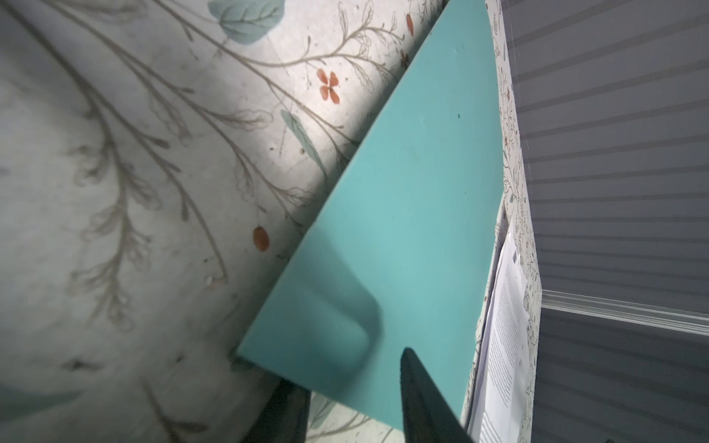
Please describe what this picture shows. A flat teal item lies on a pale surface with a botanical pattern, with dark gripper tips at the lower edge, printed paper to the right and a grey ridged surface beyond.
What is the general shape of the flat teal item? The flat teal item appears to be rectangular.
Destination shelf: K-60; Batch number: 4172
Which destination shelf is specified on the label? The specified destination shelf is K-60.
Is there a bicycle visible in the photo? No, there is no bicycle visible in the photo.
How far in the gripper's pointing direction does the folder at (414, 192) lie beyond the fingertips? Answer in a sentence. Along the gripper's pointing direction, the folder at (414, 192) lies ahead of the fingertips by 7.2 centimetres.
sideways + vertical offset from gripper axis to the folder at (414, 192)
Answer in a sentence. The sideways and vertical offset from the gripper's axis to the folder at (414, 192) is 3.6 centimetres right and 3.8 centimetres up.
